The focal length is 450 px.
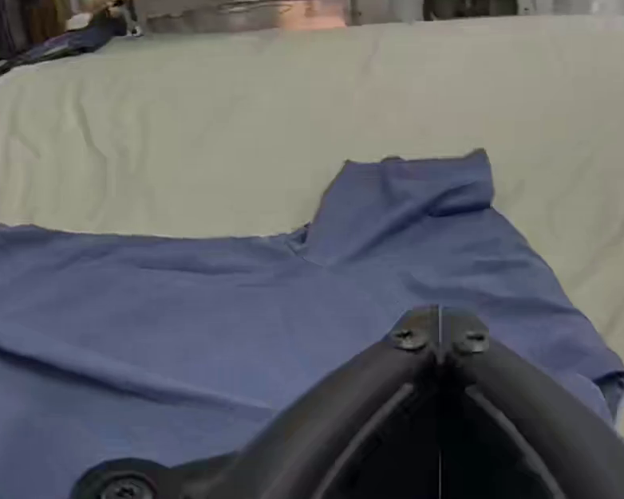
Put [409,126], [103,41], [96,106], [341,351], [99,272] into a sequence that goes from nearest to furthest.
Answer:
[341,351] → [99,272] → [409,126] → [96,106] → [103,41]

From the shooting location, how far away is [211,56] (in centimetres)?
94.9

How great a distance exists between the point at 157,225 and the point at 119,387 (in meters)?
0.208

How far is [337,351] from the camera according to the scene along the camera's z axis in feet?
1.074

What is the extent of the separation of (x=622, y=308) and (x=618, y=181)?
0.173 meters

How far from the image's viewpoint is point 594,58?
24.70 inches

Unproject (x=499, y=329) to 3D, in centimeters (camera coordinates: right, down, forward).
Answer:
(12.5, 6.1, 29.8)

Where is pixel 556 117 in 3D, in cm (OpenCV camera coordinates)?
(31.2, -16.0, 50.3)

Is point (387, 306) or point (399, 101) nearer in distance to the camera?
point (387, 306)

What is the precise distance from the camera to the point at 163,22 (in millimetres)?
1195

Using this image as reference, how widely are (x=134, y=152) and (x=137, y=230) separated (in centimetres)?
19.1

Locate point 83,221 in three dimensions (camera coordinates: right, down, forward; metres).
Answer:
(-0.275, -0.017, 0.516)

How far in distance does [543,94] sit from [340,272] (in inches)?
16.42

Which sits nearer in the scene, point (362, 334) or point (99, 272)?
point (362, 334)

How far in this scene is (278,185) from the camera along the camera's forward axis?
20.00 inches

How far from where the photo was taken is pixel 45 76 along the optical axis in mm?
1009

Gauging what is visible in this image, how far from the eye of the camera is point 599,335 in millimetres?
271

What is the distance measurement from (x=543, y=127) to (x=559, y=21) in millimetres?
544

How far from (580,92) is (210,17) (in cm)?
105.6

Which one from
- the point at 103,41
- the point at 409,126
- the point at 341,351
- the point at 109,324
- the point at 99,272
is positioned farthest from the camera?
the point at 103,41

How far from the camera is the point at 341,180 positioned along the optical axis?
0.475m

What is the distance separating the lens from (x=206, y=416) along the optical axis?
301 millimetres

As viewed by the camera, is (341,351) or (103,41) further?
(103,41)
